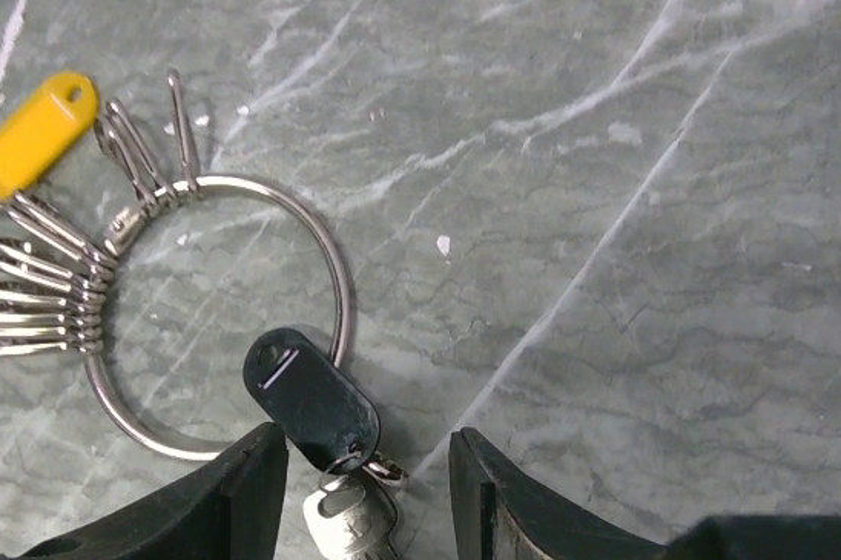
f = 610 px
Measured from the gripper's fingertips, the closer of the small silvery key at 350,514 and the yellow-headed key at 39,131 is the small silvery key.
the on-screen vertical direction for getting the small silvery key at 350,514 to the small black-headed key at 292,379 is up
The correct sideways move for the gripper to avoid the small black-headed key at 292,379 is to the right.
